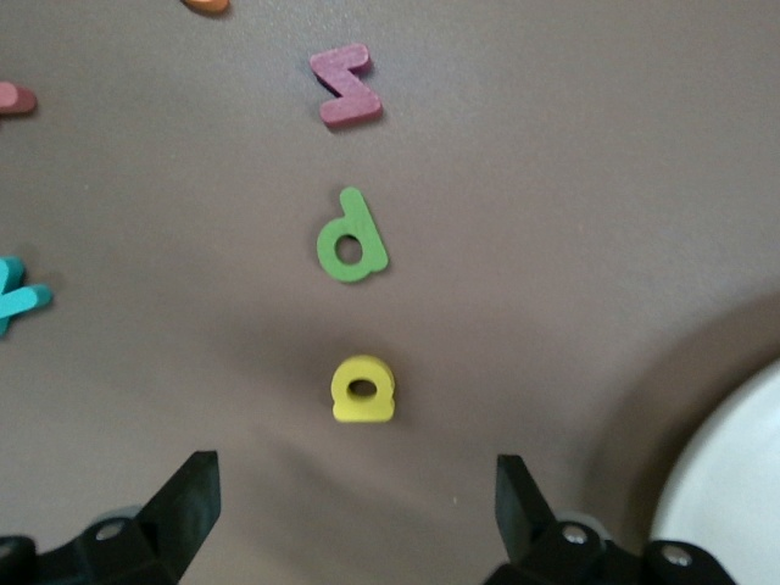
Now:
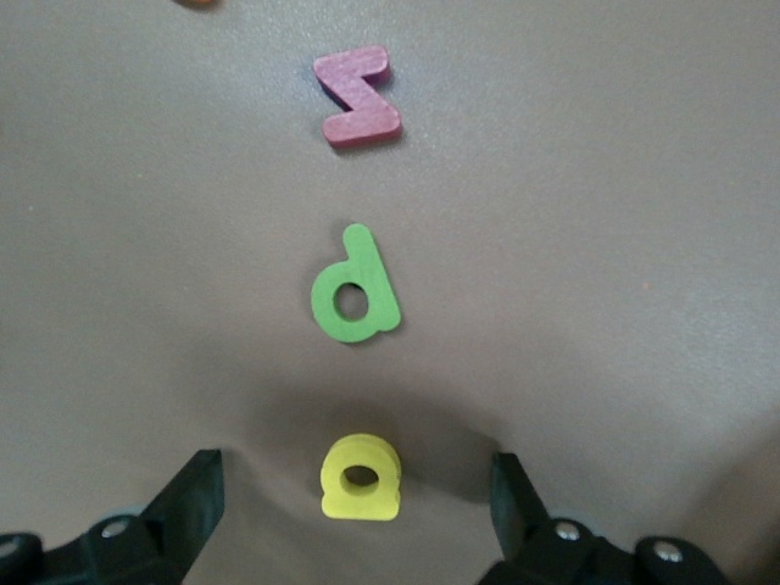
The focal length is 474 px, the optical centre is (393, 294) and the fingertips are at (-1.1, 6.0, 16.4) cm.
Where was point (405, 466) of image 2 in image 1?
[397, 377]
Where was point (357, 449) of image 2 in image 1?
[359, 367]
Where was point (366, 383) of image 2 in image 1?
[363, 314]
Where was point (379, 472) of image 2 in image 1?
[377, 383]
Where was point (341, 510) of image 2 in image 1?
[348, 415]
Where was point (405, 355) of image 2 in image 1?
[393, 290]
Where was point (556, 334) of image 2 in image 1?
[512, 269]
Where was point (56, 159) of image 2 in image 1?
[104, 145]
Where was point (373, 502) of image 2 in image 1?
[373, 408]
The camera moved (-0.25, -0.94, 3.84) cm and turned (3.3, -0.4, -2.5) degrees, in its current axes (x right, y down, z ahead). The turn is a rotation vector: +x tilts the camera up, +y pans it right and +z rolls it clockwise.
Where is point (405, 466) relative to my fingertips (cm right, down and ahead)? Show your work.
In image 1: (397, 377)
Lens distortion: small
Without the rotation = (397, 377) rotated by (-3.3, 0.4, 2.5) degrees = (396, 406)
Disparity in y = 406 - 466 = -60 px
Pixels from centre = 406 - 294 = 112 px
Depth = (focal length × move down - pixels from centre × move ahead) / disparity = (474 × (-0.94) - 112 × 3.84) / (-60) = (-445.56 - 430.08) / (-60) = -875.64 / (-60) = 14.6 cm
Right of the camera = (x - centre x) × depth / focal length = (405 - 393) × 14.6 / 474 = 0.4 cm
Down from the camera = (y - centre y) × depth / focal length = (466 - 294) × 14.6 / 474 = 5.3 cm
From the fingertips = (right, down, depth) - fingertips = (0.4, 5.3, 14.6) - (-1.1, 6.0, 16.4) = (1.5, -0.7, -1.8) cm
Is that point where the fingertips would close? yes
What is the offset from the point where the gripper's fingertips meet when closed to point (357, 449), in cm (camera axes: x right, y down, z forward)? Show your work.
In image 1: (359, 367)
Lens distortion: small
Without the rotation = (359, 367) rotated by (-3.3, 0.4, 2.5) degrees = (358, 394)
Disparity in y = 394 - 449 = -55 px
Pixels from centre = 394 - 294 = 100 px
Depth = (focal length × move down - pixels from centre × move ahead) / disparity = (474 × (-0.94) - 100 × 3.84) / (-55) = (-445.56 - 384) / (-55) = -829.56 / (-55) = 15.1 cm
Right of the camera = (x - centre x) × depth / focal length = (357 - 393) × 15.1 / 474 = -1.1 cm
Down from the camera = (y - centre y) × depth / focal length = (449 - 294) × 15.1 / 474 = 4.9 cm
From the fingertips = (right, down, depth) - fingertips = (-1.1, 4.9, 15.1) - (-1.1, 6.0, 16.4) = (0.0, -1.1, -1.3) cm
Is that point where the fingertips would close? maybe
